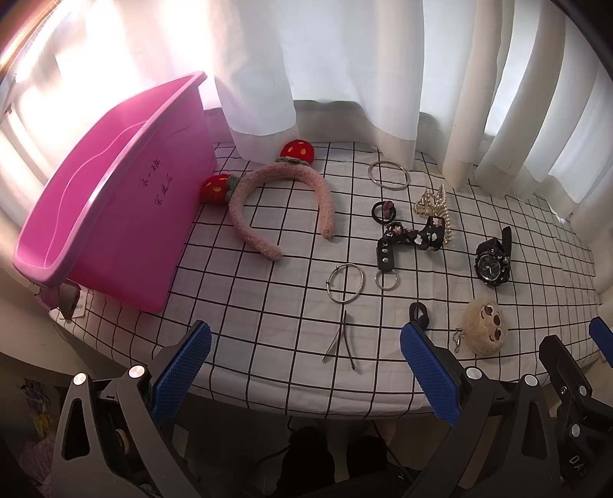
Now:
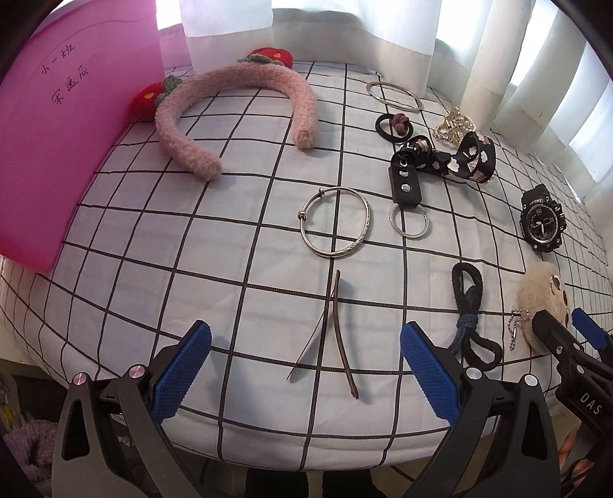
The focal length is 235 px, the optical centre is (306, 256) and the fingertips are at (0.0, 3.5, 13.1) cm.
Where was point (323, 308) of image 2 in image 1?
[338, 328]
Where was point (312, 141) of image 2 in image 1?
[331, 234]
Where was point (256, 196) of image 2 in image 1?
[302, 271]
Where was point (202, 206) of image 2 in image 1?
[272, 276]
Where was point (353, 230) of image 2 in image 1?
[354, 288]
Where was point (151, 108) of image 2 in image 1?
[221, 201]
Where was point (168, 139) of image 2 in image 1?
[245, 234]
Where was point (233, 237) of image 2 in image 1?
[292, 295]
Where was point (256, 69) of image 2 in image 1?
[290, 168]
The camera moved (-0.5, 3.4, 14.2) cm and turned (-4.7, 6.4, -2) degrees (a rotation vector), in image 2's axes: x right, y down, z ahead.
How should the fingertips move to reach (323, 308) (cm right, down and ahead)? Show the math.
Match in image 1: (338, 328)
Lens distortion: too large to triangulate
Depth ≈ 12.7 cm
Right of the camera = (x - centre x) * depth / focal length = (323 - 306) * 12.7 / 235 = 0.9 cm
Down from the camera = (y - centre y) * depth / focal length = (308 - 256) * 12.7 / 235 = 2.8 cm
From the fingertips = (right, down, depth) - fingertips = (0.9, 2.8, 12.7) - (0.0, 3.5, 13.1) = (0.9, -0.7, -0.4) cm
If I closed now, would that point be between the fingertips? yes
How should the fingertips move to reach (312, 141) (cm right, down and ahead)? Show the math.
Match in image 1: (331, 234)
Lens distortion: too large to triangulate
Depth ≈ 16.3 cm
Right of the camera ≈ 0.4 cm
Down from the camera ≈ -8.7 cm
From the fingertips = (right, down, depth) - fingertips = (0.4, -8.7, 16.3) - (0.0, 3.5, 13.1) = (0.4, -12.2, 3.2) cm
If I closed now, would that point be between the fingertips? no
